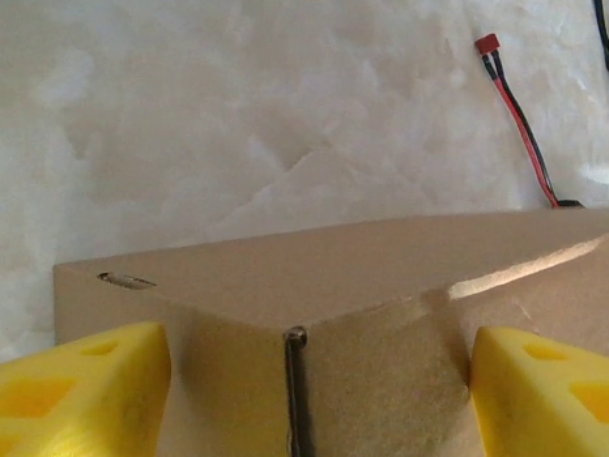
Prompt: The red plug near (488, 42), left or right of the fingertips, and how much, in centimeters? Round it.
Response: 11 cm to the right to line up with the red plug near (488, 42).

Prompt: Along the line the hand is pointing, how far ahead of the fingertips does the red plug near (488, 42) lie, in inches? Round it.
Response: It's 11 in.

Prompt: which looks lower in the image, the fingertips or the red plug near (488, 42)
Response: The fingertips are lower in the image.

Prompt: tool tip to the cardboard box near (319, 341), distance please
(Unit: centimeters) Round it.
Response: About 2 cm.

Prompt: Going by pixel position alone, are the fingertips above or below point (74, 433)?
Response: The fingertips appear above point (74, 433) in the photo.

